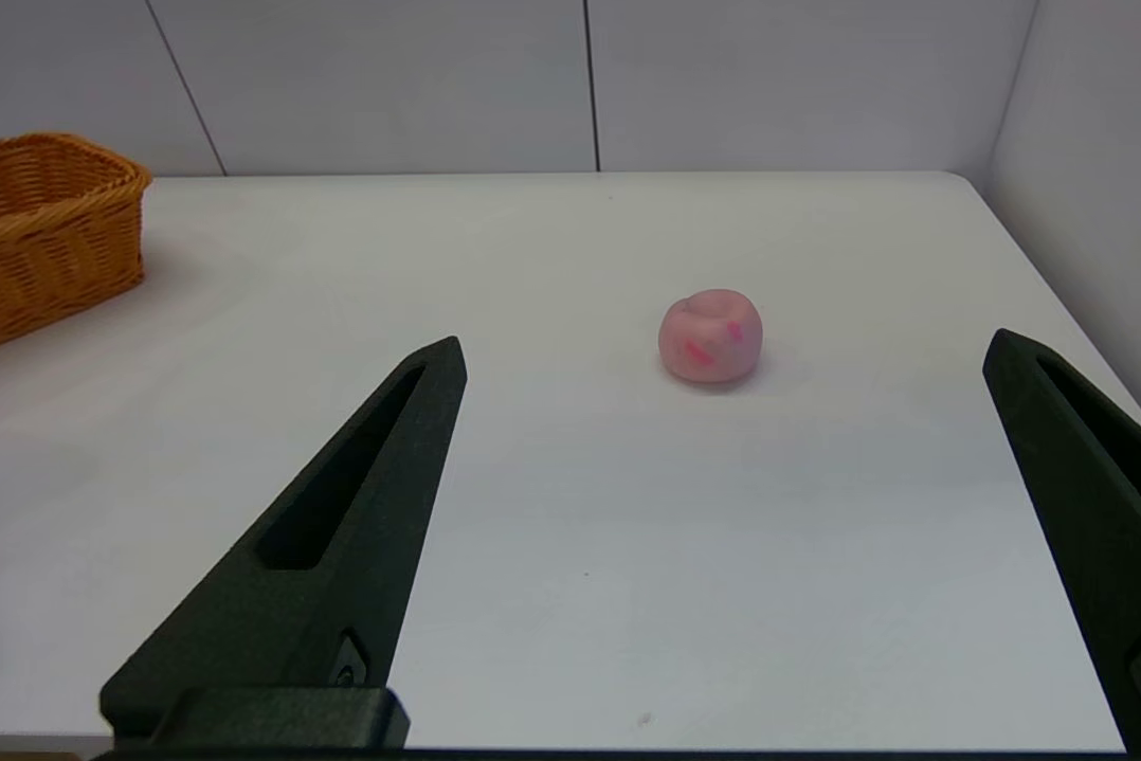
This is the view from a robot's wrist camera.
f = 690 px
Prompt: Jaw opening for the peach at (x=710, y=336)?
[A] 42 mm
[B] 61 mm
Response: [B]

